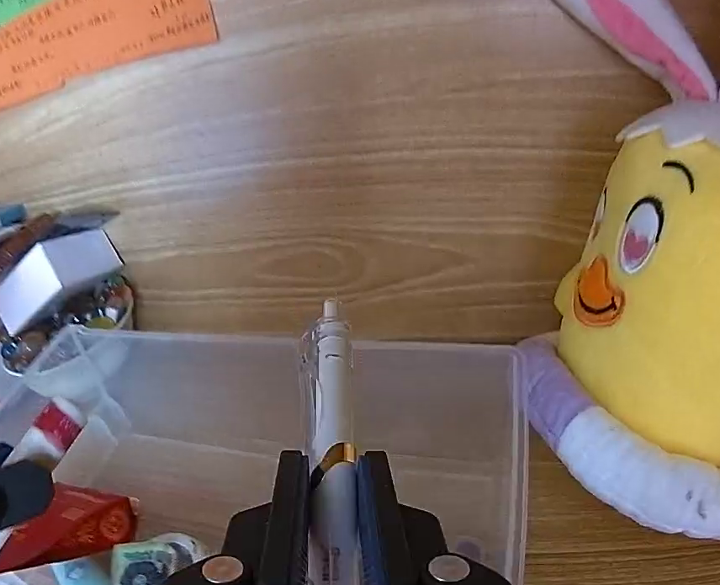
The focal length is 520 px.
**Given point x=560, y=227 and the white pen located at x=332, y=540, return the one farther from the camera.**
Point x=560, y=227

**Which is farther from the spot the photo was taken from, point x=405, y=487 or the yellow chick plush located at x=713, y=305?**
Point x=405, y=487

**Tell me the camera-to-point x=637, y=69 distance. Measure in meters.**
About 0.231 m

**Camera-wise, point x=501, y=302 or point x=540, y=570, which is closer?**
Point x=540, y=570

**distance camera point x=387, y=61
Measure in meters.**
About 0.260 m

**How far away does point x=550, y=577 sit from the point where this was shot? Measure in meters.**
About 0.194 m

